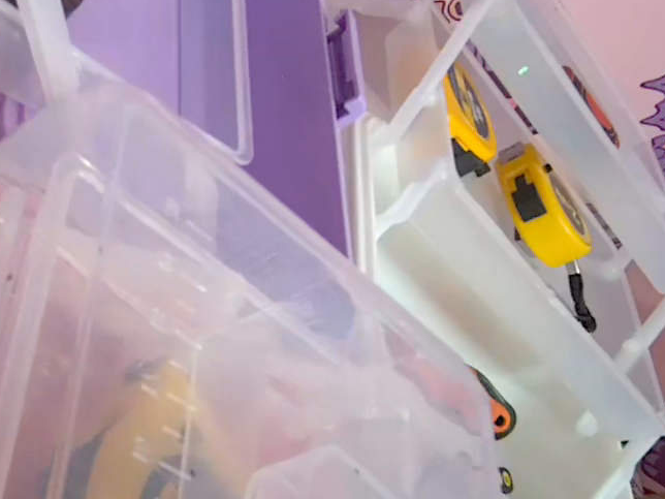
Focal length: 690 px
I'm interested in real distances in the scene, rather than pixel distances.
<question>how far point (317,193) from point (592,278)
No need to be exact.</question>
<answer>10 in</answer>
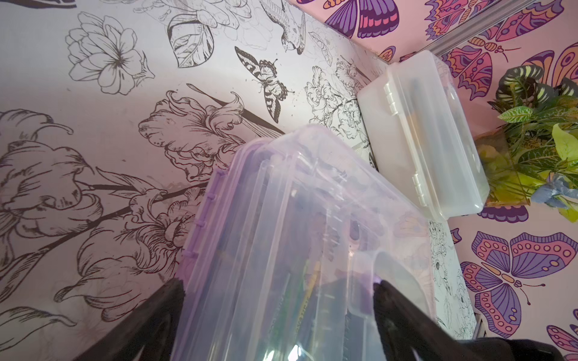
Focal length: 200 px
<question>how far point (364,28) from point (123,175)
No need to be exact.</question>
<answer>22 in</answer>
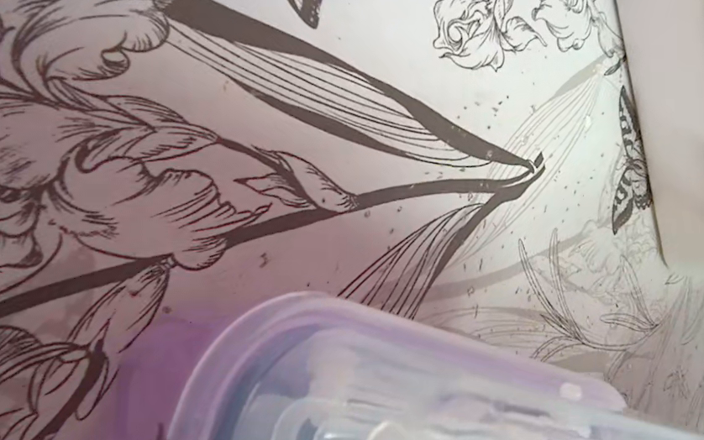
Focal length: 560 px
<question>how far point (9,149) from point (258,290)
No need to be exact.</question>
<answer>3 in</answer>
